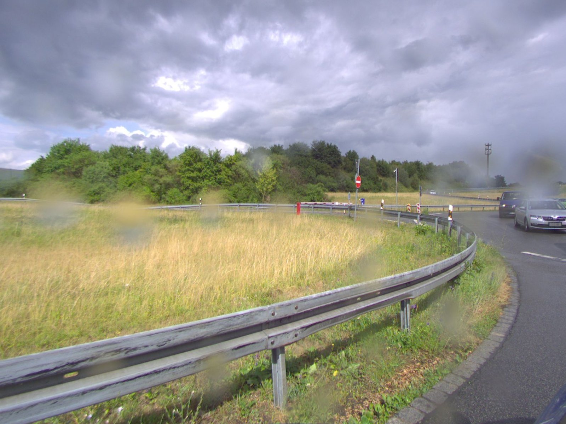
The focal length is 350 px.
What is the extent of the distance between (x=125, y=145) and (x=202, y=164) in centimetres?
2438

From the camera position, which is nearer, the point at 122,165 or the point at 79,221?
the point at 79,221

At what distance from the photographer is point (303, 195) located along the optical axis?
169 feet

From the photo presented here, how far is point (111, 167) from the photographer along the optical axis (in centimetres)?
5844

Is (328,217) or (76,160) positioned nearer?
(328,217)

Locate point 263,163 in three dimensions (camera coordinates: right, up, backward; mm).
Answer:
(-2688, 6524, -48717)

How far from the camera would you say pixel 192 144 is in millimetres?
60821

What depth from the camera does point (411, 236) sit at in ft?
46.8

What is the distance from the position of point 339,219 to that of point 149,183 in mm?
39265

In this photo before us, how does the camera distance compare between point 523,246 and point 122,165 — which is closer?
point 523,246

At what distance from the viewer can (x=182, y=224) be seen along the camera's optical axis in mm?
23158

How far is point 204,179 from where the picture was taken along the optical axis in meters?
52.1

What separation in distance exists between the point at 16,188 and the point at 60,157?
10342 mm

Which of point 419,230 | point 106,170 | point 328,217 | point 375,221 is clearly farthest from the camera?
point 106,170

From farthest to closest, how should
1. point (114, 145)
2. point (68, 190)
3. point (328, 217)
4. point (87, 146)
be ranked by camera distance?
point (87, 146)
point (114, 145)
point (68, 190)
point (328, 217)

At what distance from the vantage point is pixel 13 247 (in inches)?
582

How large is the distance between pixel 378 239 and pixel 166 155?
50.6m

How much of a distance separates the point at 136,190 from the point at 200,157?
408 inches

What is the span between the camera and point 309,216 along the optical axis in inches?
984

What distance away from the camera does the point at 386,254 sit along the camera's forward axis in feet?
33.9

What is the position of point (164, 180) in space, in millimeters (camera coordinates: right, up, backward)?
(-17338, 4478, -52226)

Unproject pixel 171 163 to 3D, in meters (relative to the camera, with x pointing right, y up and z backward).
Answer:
(-17.23, 7.32, -55.22)

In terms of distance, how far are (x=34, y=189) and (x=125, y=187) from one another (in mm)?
19961
